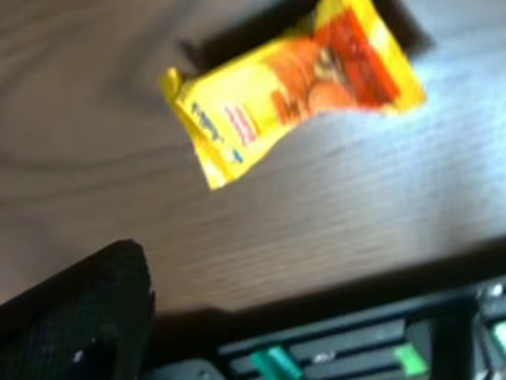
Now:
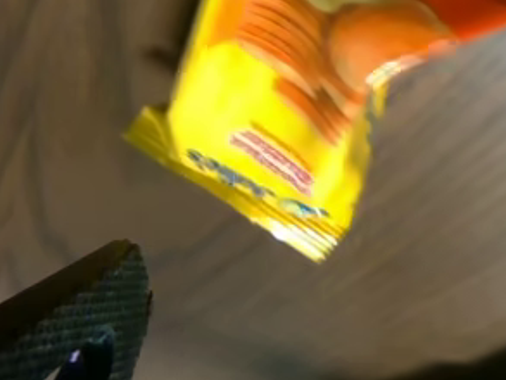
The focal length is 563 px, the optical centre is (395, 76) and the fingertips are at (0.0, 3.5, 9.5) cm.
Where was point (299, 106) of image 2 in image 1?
[277, 106]
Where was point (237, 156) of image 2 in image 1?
[220, 115]
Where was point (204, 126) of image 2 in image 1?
[213, 95]
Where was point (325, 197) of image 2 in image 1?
[253, 152]
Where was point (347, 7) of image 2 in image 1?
[328, 79]
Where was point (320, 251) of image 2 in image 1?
[214, 186]
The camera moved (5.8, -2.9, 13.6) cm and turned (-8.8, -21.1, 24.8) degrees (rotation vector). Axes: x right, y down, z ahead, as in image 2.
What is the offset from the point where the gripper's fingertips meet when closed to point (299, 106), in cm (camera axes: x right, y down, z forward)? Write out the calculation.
Same point in image 1: (277, 106)
Lens distortion: small
Without the rotation = (277, 106) rotated by (8.8, 21.1, -24.8) degrees = (485, 23)
Shift in x = 485 - 299 = 186 px
Pixels from centre = 485 - 395 = 90 px
Depth = (focal length × move right - pixels from centre × move ahead) / shift = (563 × 5.8 - 90 × 13.6) / 186 = (3265.4 - 1224) / 186 = 2041.4 / 186 = 11.0 cm
Right of the camera = (x - centre x) × depth / focal length = (299 - 395) × 11.0 / 563 = -1.9 cm
Down from the camera = (y - centre y) × depth / focal length = (106 - 76) × 11.0 / 563 = 0.6 cm
Offset = (right, down, depth) - fingertips = (-1.9, 0.6, 11.0) - (0.0, 3.5, 9.5) = (-1.9, -2.9, 1.5) cm
Between the fingers? no
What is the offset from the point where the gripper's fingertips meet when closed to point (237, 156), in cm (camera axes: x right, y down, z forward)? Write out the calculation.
Same point in image 1: (220, 115)
Lens distortion: small
Without the rotation = (220, 115) rotated by (8.8, 21.1, -24.8) degrees = (440, 54)
Shift in x = 440 - 237 = 203 px
Pixels from centre = 440 - 395 = 45 px
Depth = (focal length × move right - pixels from centre × move ahead) / shift = (563 × 5.8 - 45 × 13.6) / 203 = (3265.4 - 612) / 203 = 2653.4 / 203 = 13.1 cm
Right of the camera = (x - centre x) × depth / focal length = (237 - 395) × 13.1 / 563 = -3.7 cm
Down from the camera = (y - centre y) × depth / focal length = (156 - 76) × 13.1 / 563 = 1.9 cm
Offset = (right, down, depth) - fingertips = (-3.7, 1.9, 13.1) - (0.0, 3.5, 9.5) = (-3.7, -1.6, 3.6) cm
Between the fingers? no
